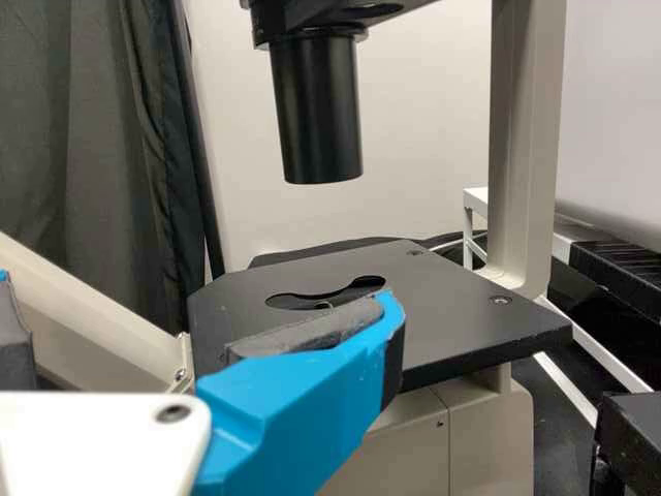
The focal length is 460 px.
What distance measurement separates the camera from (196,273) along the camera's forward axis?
0.966 meters

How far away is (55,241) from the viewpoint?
35.35 inches

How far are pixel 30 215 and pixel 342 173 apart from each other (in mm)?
813

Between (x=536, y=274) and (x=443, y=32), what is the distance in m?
0.732

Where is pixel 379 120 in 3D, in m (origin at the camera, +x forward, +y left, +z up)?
(0.921, -0.104, 0.245)

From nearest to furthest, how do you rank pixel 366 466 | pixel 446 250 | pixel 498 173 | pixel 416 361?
pixel 416 361 → pixel 366 466 → pixel 498 173 → pixel 446 250

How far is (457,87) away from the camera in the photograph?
3.013 ft

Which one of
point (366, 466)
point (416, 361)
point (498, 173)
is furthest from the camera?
point (498, 173)

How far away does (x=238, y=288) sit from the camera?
0.312 metres

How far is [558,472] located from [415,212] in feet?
2.130

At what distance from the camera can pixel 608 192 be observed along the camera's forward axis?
0.361 meters

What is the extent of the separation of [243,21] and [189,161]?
0.912 ft

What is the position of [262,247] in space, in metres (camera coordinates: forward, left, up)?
(0.977, 0.135, -0.006)

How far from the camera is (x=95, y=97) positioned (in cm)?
85.7

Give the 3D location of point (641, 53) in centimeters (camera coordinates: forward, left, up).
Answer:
(30.4, -20.6, 12.5)

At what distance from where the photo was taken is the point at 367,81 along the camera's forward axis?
2.957 ft

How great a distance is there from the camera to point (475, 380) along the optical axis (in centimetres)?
27.9

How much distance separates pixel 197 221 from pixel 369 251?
64.2cm

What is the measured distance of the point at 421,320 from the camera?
24.8 cm

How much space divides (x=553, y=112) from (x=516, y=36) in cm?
4.8

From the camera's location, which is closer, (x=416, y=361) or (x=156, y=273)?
(x=416, y=361)

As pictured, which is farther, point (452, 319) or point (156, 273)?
point (156, 273)

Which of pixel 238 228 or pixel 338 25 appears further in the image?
pixel 238 228
